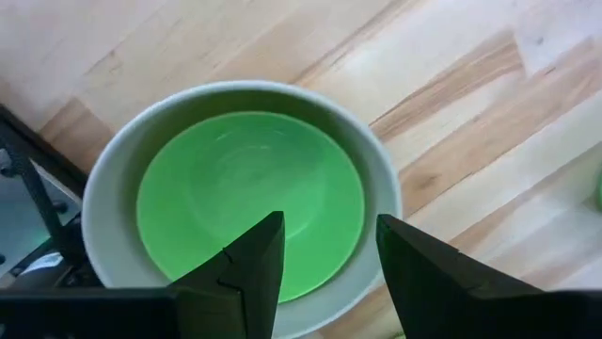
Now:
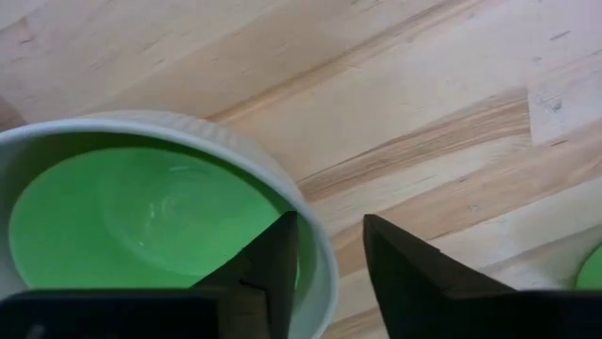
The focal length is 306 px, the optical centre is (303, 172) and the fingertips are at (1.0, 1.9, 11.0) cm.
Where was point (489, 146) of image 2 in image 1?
[492, 85]
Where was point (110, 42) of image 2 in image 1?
[176, 57]
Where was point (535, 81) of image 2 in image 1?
[516, 22]
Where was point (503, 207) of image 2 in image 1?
[516, 138]
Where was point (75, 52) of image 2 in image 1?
[151, 69]
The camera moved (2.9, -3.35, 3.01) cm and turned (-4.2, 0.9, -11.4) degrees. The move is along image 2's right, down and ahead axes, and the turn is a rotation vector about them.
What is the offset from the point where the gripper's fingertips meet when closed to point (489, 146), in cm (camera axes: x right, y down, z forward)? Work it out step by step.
In image 1: (492, 85)
Lens distortion: small
Corrected for the turn = (492, 85) rotated by (4.2, -0.9, 11.4) degrees = (505, 101)
Parallax in y = 101 - 146 = -45 px
Pixels from centre = 101 - 172 = -71 px
Depth = (focal length × move down - pixels from centre × move ahead) / parallax = (306 × (-3.35) - (-71) × 3.01) / (-45) = (-1025.1 - (-213.71)) / (-45) = -811.39 / (-45) = 18.0 cm
Right of the camera = (x - centre x) × depth / focal length = (489 - 303) × 18.0 / 306 = 10.9 cm
Down from the camera = (y - centre y) × depth / focal length = (146 - 172) × 18.0 / 306 = -1.5 cm
From the fingertips = (right, down, depth) - fingertips = (10.9, -1.5, 18.0) - (1.0, 1.9, 11.0) = (9.9, -3.4, 7.0) cm
Would the fingertips close on that exact spot? no
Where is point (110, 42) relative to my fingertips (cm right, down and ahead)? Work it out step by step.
In image 1: (176, 57)
Lens distortion: small
Corrected for the turn = (176, 57) rotated by (4.2, -0.9, 11.4) degrees = (195, 5)
Parallax in x = 195 - 110 = 85 px
Pixels from centre = 195 - 303 = -108 px
Depth = (focal length × move right - pixels from centre × move ahead) / parallax = (306 × 2.9 - (-108) × 3.01) / 85 = (887.4 - (-325.08)) / 85 = 1212.48 / 85 = 14.3 cm
Right of the camera ≈ -9.2 cm
Down from the camera ≈ -6.1 cm
From the fingertips = (right, down, depth) - fingertips = (-9.2, -6.1, 14.3) - (1.0, 1.9, 11.0) = (-10.2, -8.0, 3.3) cm
Would the fingertips close on that exact spot? no
